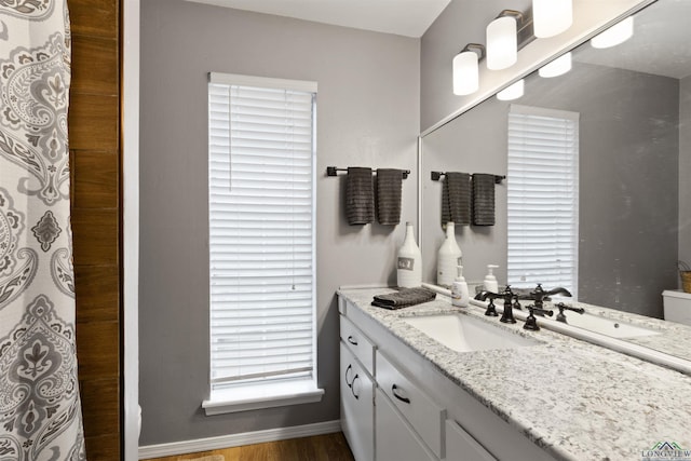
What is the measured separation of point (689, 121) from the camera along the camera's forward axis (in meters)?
0.85

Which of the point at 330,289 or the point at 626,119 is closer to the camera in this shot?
the point at 626,119

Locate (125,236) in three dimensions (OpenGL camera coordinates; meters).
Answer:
(-0.66, -0.02, -1.02)

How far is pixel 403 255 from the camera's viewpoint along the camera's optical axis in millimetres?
2043

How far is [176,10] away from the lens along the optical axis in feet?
6.00

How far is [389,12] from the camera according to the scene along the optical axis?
1.94m

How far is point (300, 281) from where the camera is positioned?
6.77 ft

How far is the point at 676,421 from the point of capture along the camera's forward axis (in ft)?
2.07

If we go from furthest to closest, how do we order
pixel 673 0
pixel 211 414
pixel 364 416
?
pixel 211 414
pixel 364 416
pixel 673 0

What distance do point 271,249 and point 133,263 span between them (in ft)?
2.82

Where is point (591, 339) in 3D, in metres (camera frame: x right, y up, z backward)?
(0.76, -0.34, -1.05)

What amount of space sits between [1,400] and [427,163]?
2.01m

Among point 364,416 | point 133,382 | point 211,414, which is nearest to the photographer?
point 133,382

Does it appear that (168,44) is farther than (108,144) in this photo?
Yes

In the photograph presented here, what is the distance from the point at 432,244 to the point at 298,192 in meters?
0.86

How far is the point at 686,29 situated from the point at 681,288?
0.66 metres

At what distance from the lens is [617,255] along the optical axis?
3.39ft

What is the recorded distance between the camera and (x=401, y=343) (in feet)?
3.92

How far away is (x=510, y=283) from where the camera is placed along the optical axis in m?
1.47

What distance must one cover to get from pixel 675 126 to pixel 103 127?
154 centimetres

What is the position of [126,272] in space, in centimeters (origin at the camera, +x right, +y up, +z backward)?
(-68, -13, -105)

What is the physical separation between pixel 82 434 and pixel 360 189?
5.11 ft

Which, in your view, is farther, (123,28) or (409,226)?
(409,226)
